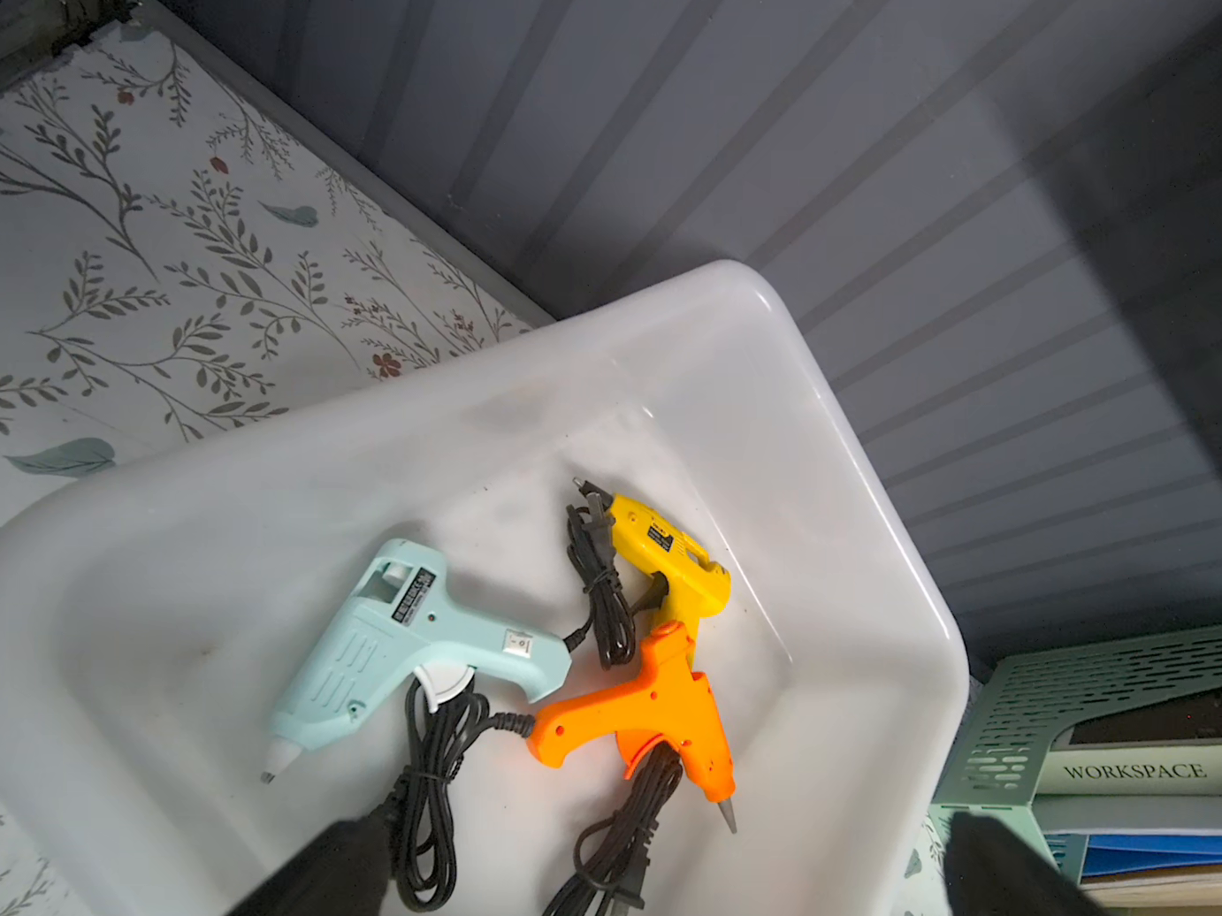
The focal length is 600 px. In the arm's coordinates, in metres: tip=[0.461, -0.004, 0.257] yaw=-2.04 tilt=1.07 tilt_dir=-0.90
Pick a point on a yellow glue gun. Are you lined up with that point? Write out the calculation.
Yellow glue gun: at (653, 545)
Where the gripper would land, going straight down: (332, 832)
Offset right in the picture ≈ 0.150 m
Offset up in the picture ≈ 0.155 m
Picture right, in the arm's axes = (cos(yaw), sin(yaw)) = (cos(-2.04), sin(-2.04)) = (-0.452, -0.892)
Picture up, in the arm's axes = (-sin(yaw), cos(yaw)) = (0.892, -0.452)
Move = offset right × picture right + offset up × picture up = 0.150 × (-0.452, -0.892) + 0.155 × (0.892, -0.452) = (0.070, -0.204) m
New position = tip + move = (0.461, -0.004) + (0.070, -0.204) = (0.531, -0.208) m
Length of the move = √(0.070² + (-0.204)²) = 0.216 m
Lined up (within 0.02 m)? 0.216 ≥ 0.02, so no
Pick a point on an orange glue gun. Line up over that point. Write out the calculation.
Orange glue gun: at (660, 707)
Where the gripper would land, going straight down: (332, 832)
Offset right in the picture ≈ 0.149 m
Offset up in the picture ≈ 0.059 m
Picture right, in the arm's axes = (cos(yaw), sin(yaw)) = (cos(-2.04), sin(-2.04)) = (-0.452, -0.892)
Picture up, in the arm's axes = (-sin(yaw), cos(yaw)) = (0.892, -0.452)
Move = offset right × picture right + offset up × picture up = 0.149 × (-0.452, -0.892) + 0.059 × (0.892, -0.452) = (-0.015, -0.160) m
New position = tip + move = (0.461, -0.004) + (-0.015, -0.160) = (0.446, -0.164) m
Length of the move = √((-0.015)² + (-0.160)²) = 0.161 m
Lined up already (within 0.02 m)? 0.161 ≥ 0.02, so no
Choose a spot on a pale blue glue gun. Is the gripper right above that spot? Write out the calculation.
Pale blue glue gun: at (400, 634)
Where the gripper would land, going straight down: (332, 832)
Offset right in the picture ≈ 0.006 m
Offset up in the picture ≈ 0.078 m
Picture right, in the arm's axes = (cos(yaw), sin(yaw)) = (cos(-2.04), sin(-2.04)) = (-0.452, -0.892)
Picture up, in the arm's axes = (-sin(yaw), cos(yaw)) = (0.892, -0.452)
Move = offset right × picture right + offset up × picture up = 0.006 × (-0.452, -0.892) + 0.078 × (0.892, -0.452) = (0.067, -0.041) m
New position = tip + move = (0.461, -0.004) + (0.067, -0.041) = (0.528, -0.045) m
Length of the move = √(0.067² + (-0.041)²) = 0.079 m
Lined up (within 0.02 m)? 0.079 ≥ 0.02, so no
